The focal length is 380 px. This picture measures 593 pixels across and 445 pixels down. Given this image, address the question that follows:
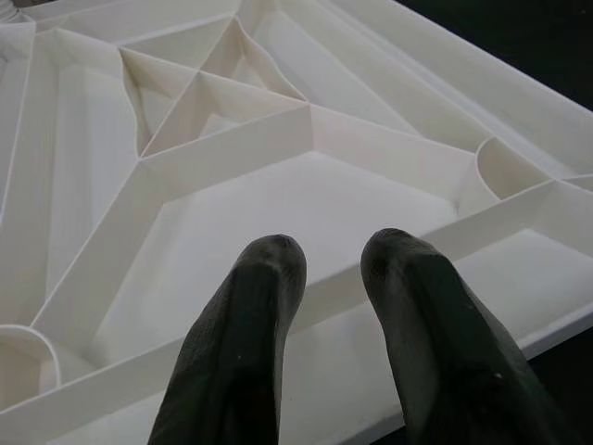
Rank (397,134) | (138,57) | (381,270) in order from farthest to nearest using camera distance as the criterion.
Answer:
(138,57) → (397,134) → (381,270)

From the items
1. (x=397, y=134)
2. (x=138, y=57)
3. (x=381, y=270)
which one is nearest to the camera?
(x=381, y=270)

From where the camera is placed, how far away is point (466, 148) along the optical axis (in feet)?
0.60

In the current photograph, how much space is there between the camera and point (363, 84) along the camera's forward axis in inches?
9.31

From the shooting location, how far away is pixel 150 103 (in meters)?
0.24

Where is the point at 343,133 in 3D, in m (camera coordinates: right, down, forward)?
(0.021, -0.042, 0.185)

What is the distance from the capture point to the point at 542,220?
150mm

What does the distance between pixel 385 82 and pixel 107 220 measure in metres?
0.17

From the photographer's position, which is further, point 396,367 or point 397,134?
point 397,134

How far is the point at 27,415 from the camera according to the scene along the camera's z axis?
0.11 m

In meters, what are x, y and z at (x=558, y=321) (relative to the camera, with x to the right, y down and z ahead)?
(0.085, 0.034, 0.124)

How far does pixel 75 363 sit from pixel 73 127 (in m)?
0.17

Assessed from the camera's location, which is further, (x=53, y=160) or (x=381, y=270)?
(x=53, y=160)

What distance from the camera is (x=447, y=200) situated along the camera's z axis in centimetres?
17.0

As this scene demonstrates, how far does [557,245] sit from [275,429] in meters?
0.14

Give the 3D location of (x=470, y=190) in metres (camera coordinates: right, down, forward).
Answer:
(0.072, -0.012, 0.159)

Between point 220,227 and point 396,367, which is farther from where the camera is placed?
point 220,227

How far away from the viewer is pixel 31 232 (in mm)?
171

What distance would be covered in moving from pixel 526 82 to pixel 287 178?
129 millimetres

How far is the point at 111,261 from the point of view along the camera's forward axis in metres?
0.16

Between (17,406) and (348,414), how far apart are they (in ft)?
0.31

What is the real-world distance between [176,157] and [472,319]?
0.15 m

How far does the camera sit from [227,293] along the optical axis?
0.228 feet
